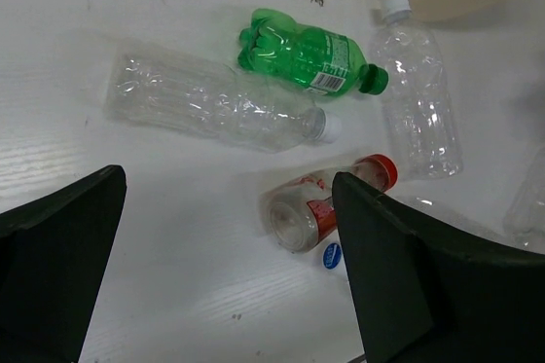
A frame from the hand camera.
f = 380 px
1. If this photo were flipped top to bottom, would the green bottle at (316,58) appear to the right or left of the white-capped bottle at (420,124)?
left
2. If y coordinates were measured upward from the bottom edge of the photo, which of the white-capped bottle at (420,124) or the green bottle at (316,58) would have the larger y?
the green bottle
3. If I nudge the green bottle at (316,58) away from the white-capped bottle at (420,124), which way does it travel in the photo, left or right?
left
